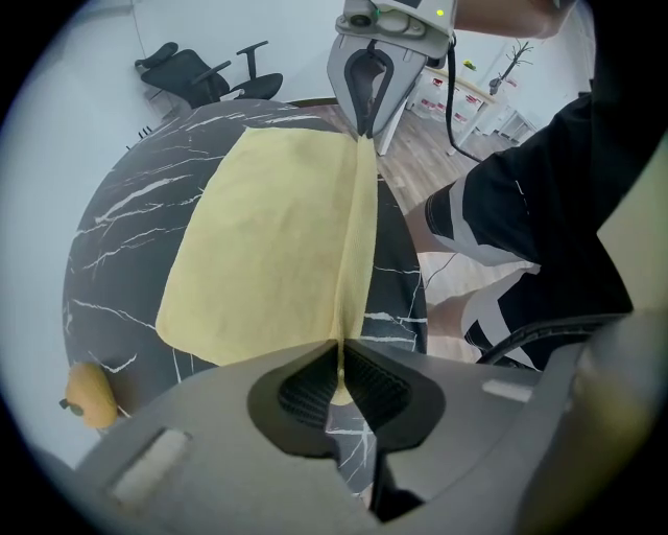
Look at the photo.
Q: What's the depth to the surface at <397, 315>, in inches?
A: The depth of the surface at <397, 315> is 5.0 inches.
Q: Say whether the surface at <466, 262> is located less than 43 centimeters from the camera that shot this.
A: No.
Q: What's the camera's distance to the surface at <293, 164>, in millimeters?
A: Along the camera's viewing axis, the surface at <293, 164> is 157 millimeters out.
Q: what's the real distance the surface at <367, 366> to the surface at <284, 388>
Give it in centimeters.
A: The 3D distance between the surface at <367, 366> and the surface at <284, 388> comes to 4.6 centimeters.
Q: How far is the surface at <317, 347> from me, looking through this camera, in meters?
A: Seen from the camera, the surface at <317, 347> lies at a depth of 0.095 meters.
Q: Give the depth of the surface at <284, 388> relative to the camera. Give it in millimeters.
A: In camera coordinates, the surface at <284, 388> has a depth of 50 millimeters.
